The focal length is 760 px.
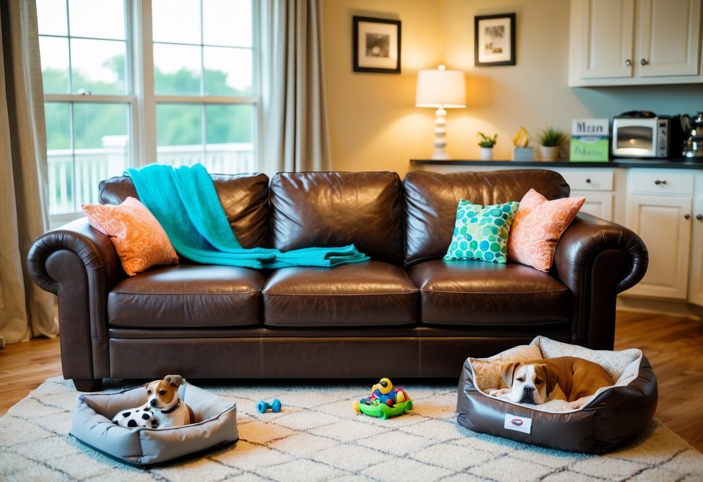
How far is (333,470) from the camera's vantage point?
7.81 feet

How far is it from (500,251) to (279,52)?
2.18 m

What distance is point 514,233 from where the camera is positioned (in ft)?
11.4

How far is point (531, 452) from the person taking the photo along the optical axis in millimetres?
2520

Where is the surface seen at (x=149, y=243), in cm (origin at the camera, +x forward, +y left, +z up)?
(327, 87, -1)

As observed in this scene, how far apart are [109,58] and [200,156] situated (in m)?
0.80

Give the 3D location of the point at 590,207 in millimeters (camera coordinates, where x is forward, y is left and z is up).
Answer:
(4637, -1464, 207)

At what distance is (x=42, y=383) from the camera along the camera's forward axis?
323 cm

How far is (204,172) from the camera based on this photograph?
12.3 feet

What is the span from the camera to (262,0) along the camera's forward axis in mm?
4840

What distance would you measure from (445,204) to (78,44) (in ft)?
7.44

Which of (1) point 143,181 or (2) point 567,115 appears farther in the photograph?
(2) point 567,115

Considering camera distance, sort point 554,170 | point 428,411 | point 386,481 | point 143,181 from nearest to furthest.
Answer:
point 386,481, point 428,411, point 143,181, point 554,170

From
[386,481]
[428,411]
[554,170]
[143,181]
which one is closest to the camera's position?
[386,481]

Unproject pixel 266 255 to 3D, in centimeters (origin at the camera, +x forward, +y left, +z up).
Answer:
(347, 39, -7)

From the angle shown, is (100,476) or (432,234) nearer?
(100,476)

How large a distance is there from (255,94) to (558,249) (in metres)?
2.50

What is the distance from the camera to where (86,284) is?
3012 mm

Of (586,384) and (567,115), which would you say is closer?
(586,384)

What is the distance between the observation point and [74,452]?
2502 millimetres

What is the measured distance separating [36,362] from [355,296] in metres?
1.60

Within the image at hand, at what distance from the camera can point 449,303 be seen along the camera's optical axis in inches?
120

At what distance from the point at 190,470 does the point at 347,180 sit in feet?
5.99
